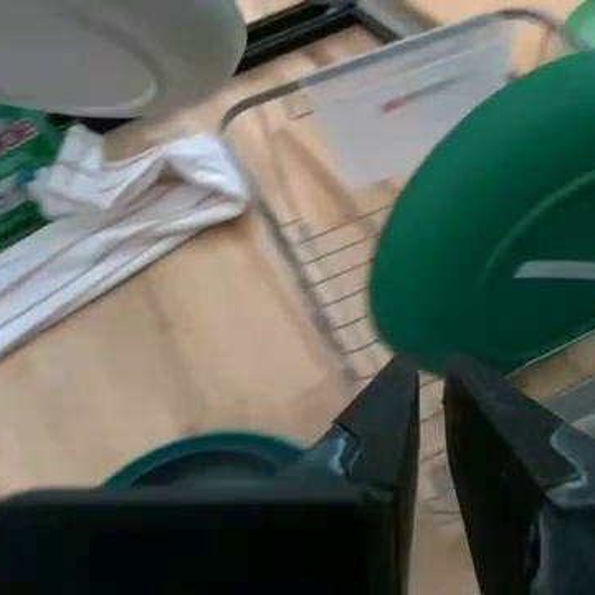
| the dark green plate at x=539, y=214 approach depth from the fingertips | 184 mm |
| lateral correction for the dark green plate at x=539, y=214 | right |
